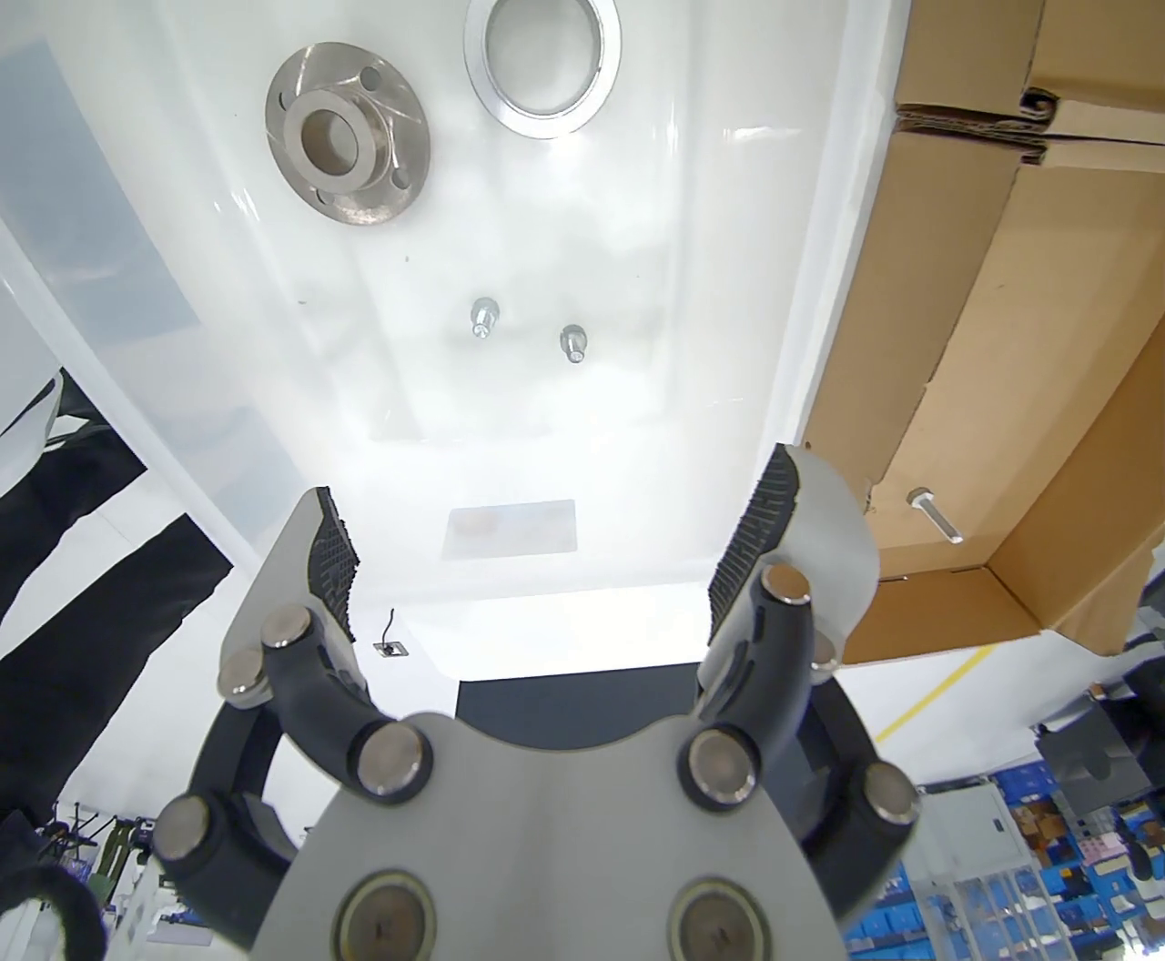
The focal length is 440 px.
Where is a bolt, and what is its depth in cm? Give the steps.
Pixel: (932, 514)
Endpoints: (911, 490), (963, 537)
Size in pixels = √((963 - 911)² + (537 - 490)²) = 70 px
Real size ≈ 4.1 cm
Depth = focal length × real size / size in pixels = 440 × 4.1 / 70 = 25.8 cm
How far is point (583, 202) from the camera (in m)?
0.171
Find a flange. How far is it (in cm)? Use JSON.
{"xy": [346, 151], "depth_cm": 14.5}
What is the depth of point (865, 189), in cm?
16.7
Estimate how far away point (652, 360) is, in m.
0.218
